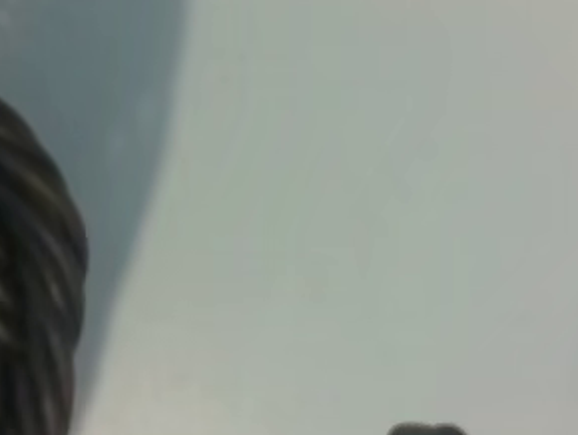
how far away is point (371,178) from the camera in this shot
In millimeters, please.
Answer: I'd say 226 mm.
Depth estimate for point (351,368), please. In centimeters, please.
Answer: The depth is 23.7 cm.
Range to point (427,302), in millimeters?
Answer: The camera is 236 mm from point (427,302).
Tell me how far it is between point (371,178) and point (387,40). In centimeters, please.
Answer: Roughly 3.0 cm in a straight line.
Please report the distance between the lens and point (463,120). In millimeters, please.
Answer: Maybe 225 mm.
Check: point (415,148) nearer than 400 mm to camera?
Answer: yes
